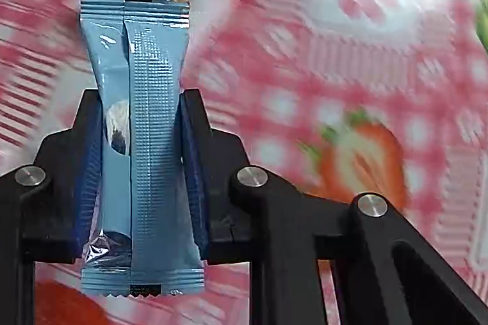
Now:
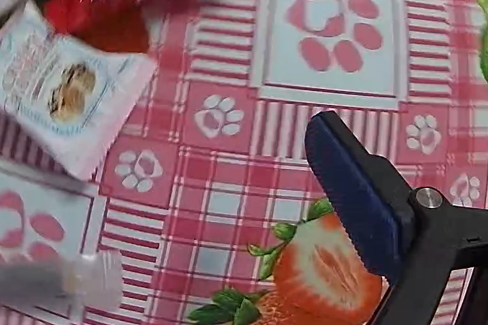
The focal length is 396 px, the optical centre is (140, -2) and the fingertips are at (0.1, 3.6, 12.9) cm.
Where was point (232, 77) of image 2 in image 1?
[290, 16]
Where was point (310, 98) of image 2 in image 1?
[348, 37]
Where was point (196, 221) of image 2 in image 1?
[261, 114]
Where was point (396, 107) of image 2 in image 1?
[411, 52]
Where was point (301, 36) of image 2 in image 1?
out of view
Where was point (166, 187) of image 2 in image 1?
[238, 88]
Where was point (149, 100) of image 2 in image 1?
[227, 26]
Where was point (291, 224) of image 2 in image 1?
[332, 128]
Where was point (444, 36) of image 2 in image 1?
[448, 9]
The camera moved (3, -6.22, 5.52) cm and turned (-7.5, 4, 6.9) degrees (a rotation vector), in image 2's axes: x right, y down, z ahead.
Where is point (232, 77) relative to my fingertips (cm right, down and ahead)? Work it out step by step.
In image 1: (290, 16)
Lens distortion: small
With the camera's turn undone = (290, 16) rotated by (7.5, -4, -6.9) degrees = (258, -52)
Shift in y = -52 − 77 = -129 px
Pixels from centre = -52 − (-2) = -50 px
Depth = (focal length × move down − pixels from centre × move ahead) / shift = (396 × (-6.22) − (-50) × 5.52) / (-129) = (-2463.12 − (-276)) / (-129) = -2187.12 / (-129) = 17.0 cm
Right of the camera = (x − centre x) × depth / focal length = (232 − 140) × 17.0 / 396 = 3.9 cm
Down from the camera = (y − centre y) × depth / focal length = (77 − (-2)) × 17.0 / 396 = 3.4 cm
Offset = (right, down, depth) − fingertips = (3.9, 3.4, 17.0) − (0.1, 3.6, 12.9) = (3.8, -0.2, 4.1) cm
Between the fingers? no
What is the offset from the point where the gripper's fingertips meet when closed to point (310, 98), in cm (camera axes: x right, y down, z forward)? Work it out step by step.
In image 1: (348, 37)
Lens distortion: large, but it has little effect on this depth
With the camera's turn undone = (348, 37) rotated by (7.5, -4, -6.9) degrees = (314, -38)
Shift in y = -38 − 98 = -136 px
Pixels from centre = -38 − (-2) = -36 px
Depth = (focal length × move down − pixels from centre × move ahead) / shift = (396 × (-6.22) − (-36) × 5.52) / (-136) = (-2463.12 − (-198.72)) / (-136) = -2264.4 / (-136) = 16.7 cm
Right of the camera ≈ 7.8 cm
Down from the camera ≈ 4.6 cm
Offset = (right, down, depth) − fingertips = (7.8, 4.6, 16.7) − (0.1, 3.6, 12.9) = (7.7, 1.0, 3.8) cm
Between the fingers? no
